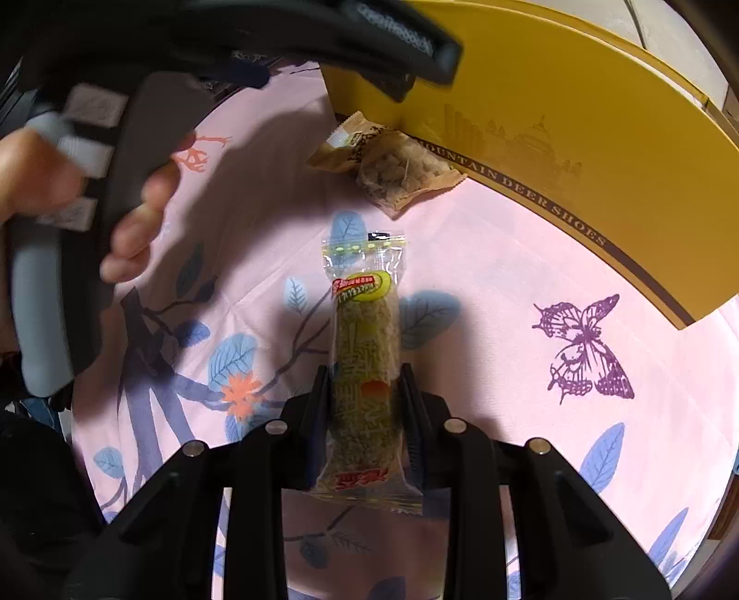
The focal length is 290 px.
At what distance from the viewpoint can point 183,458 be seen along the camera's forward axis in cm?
5.7

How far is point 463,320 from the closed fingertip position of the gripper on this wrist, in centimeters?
5.4

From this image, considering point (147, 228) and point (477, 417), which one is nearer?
point (147, 228)

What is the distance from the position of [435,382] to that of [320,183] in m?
0.155

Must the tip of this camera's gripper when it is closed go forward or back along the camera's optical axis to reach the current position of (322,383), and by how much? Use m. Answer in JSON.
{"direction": "back", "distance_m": 0.028}

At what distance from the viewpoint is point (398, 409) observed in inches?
3.93

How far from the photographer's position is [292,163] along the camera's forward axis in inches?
8.33

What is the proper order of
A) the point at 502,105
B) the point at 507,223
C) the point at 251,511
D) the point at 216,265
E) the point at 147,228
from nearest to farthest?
1. the point at 251,511
2. the point at 147,228
3. the point at 502,105
4. the point at 507,223
5. the point at 216,265

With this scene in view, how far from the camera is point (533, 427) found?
106 mm

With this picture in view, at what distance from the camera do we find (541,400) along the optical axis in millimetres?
110

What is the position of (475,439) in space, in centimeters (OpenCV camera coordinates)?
(3.0, 3.7, 6.7)

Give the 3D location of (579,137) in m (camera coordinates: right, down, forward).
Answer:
(0.100, -0.077, 0.088)

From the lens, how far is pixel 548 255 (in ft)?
0.458

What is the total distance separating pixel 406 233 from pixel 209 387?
0.483 ft

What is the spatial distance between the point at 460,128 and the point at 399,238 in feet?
0.257

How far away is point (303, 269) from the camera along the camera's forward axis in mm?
163

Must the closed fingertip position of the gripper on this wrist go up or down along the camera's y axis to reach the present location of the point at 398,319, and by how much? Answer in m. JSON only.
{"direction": "up", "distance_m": 0.029}

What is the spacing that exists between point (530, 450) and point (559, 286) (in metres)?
0.106

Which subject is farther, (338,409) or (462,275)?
(462,275)

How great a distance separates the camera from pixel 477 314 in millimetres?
134

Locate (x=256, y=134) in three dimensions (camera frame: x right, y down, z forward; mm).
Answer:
(-118, -180, 251)

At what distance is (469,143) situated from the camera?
5.65 inches

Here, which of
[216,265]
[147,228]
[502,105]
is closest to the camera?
[147,228]

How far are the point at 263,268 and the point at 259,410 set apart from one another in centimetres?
8.6

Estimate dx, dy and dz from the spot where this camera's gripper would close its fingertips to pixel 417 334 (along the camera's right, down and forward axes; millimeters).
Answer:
(24, -21, 7)

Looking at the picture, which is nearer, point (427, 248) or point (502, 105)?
point (502, 105)

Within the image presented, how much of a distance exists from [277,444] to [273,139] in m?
0.270
